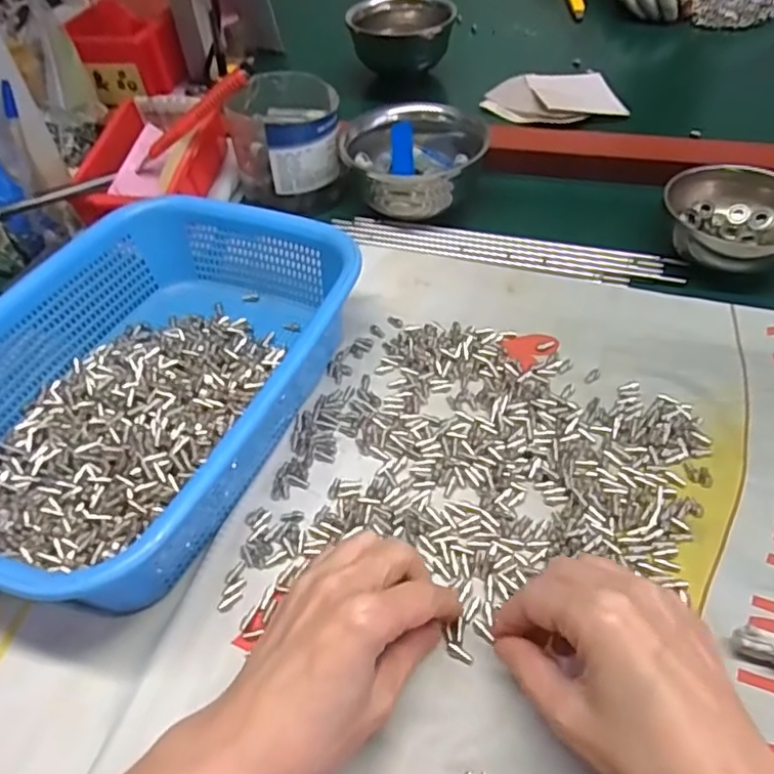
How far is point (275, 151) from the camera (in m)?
0.53
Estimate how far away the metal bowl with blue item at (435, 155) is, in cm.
54.4
